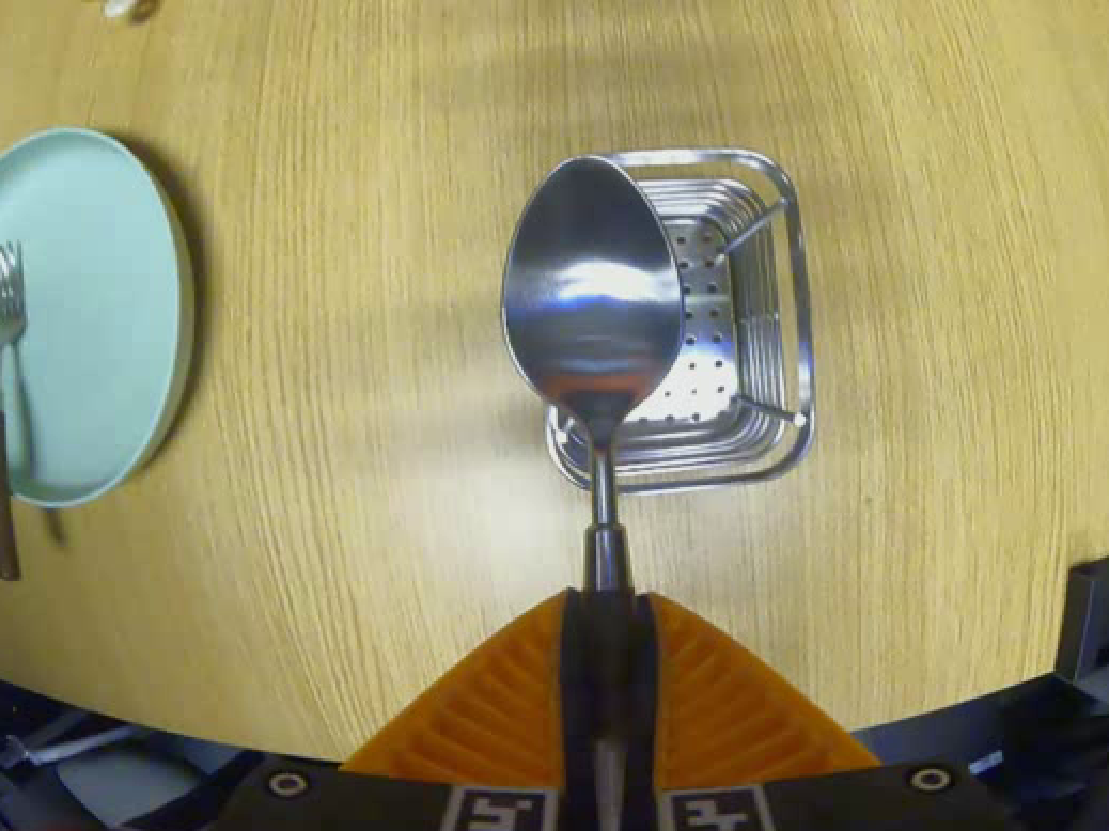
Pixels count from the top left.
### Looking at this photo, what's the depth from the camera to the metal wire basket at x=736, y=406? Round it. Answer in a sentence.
The depth of the metal wire basket at x=736, y=406 is 28 cm.

